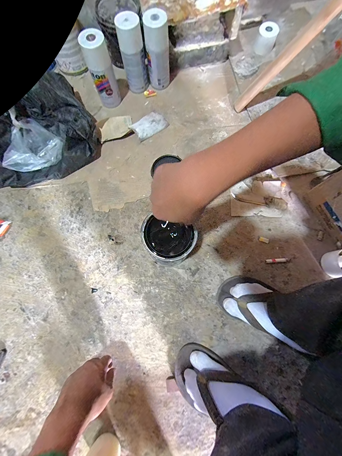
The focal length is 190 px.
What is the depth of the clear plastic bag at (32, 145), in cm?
55.4
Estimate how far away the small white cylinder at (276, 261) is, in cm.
47.7
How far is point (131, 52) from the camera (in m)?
0.528
